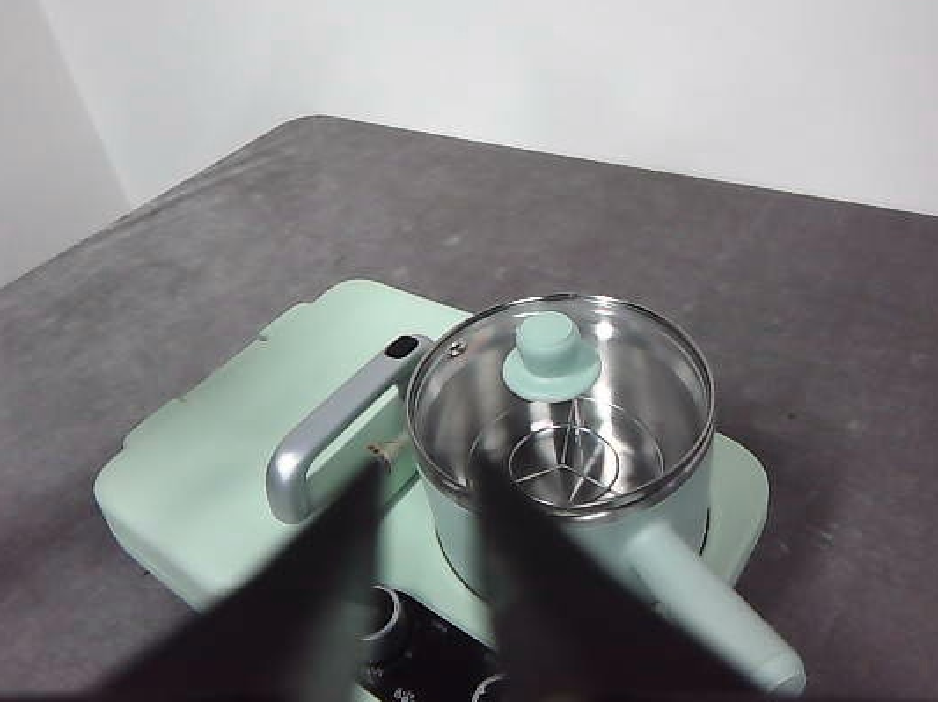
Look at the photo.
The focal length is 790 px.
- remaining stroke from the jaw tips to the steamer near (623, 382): 0.282 m
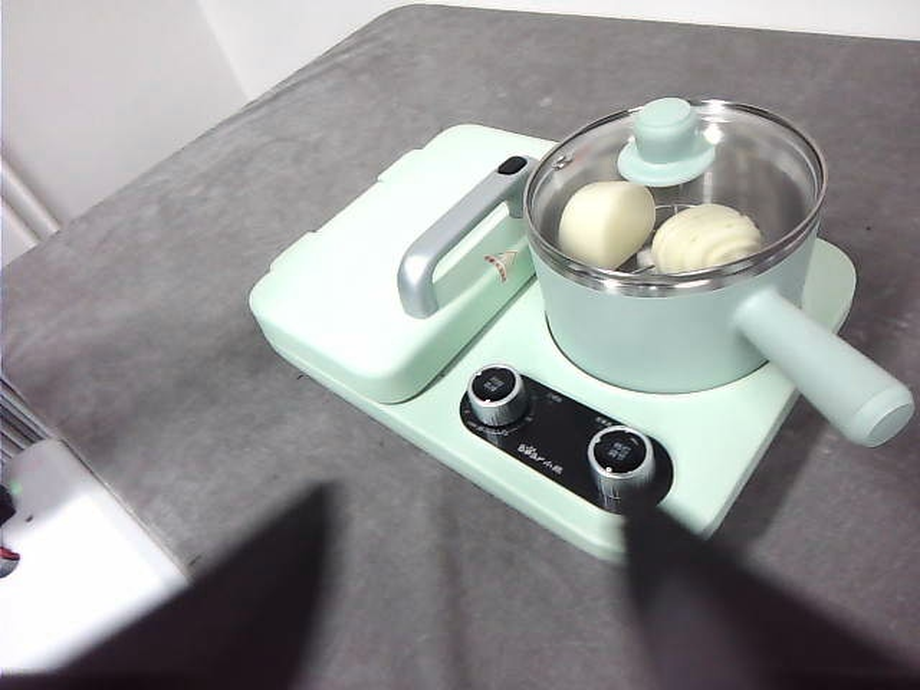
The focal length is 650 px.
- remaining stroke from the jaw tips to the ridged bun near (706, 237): 0.247 m
